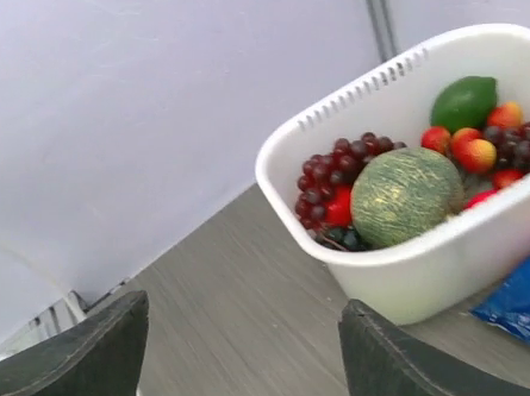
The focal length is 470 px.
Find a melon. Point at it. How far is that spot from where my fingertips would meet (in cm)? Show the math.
Where the fingertips would meet: pixel (242, 305), depth: about 14.9 cm
Melon: pixel (409, 189), depth: about 46.4 cm
Ahead = object depth - fingertip depth = 46.4 - 14.9 = 31.5 cm
Right of the fingertips: about 16.1 cm
Down from the fingertips: about -7.7 cm
Distance = sqrt(ahead^2 + right^2 + down^2) = sqrt(31.5^2 + 16.1^2 + (-7.7)^2) = 36.2 cm
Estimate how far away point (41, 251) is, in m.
0.74
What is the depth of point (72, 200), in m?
0.73
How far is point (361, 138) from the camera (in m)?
0.59
